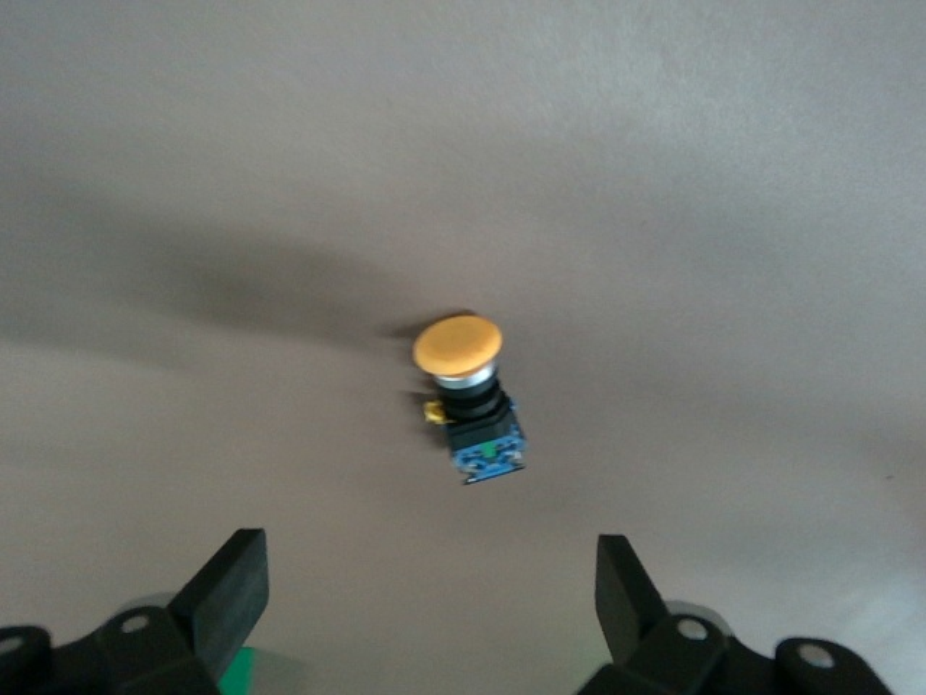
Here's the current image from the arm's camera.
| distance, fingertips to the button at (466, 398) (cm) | 10 |
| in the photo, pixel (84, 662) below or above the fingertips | below |
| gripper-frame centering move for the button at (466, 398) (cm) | right: 1, up: 3 |
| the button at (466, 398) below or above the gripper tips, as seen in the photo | above |
